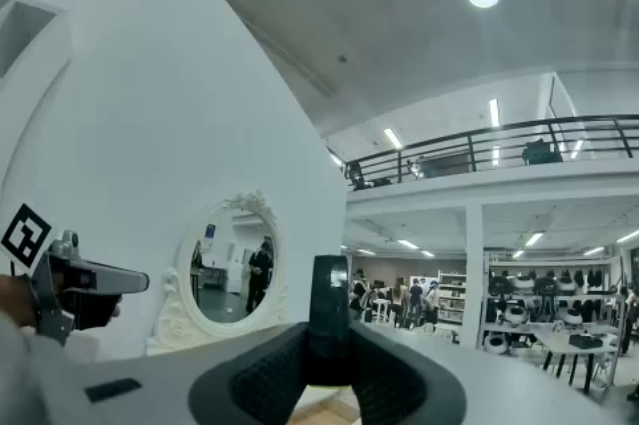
- How broad is the case?
- Around 0.020 metres.
- I want to know how far the case is from the camera.
- Around 0.106 metres.
- How long is the case at its longest point?
- Around 0.056 metres.
